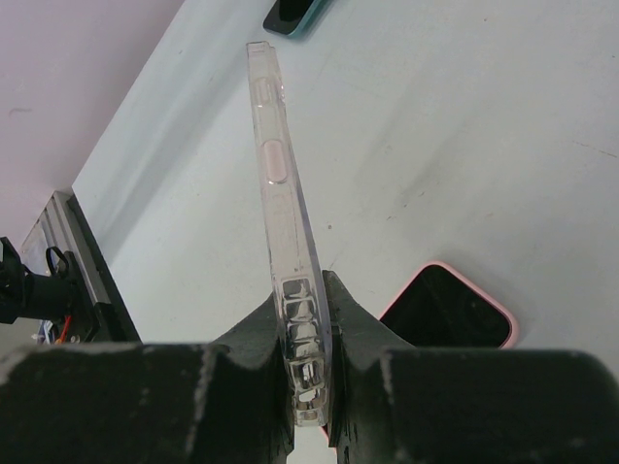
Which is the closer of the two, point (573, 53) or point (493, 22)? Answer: point (573, 53)
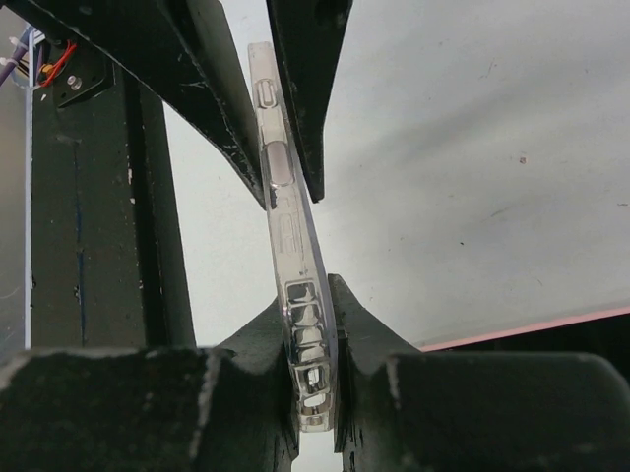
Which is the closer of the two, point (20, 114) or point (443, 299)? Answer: point (443, 299)
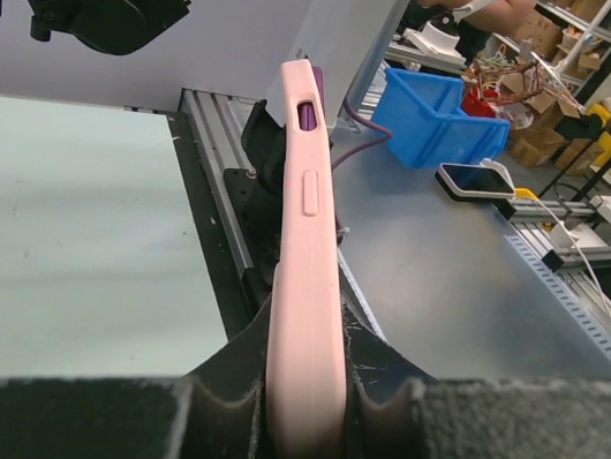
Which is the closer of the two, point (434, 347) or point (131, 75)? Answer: point (434, 347)
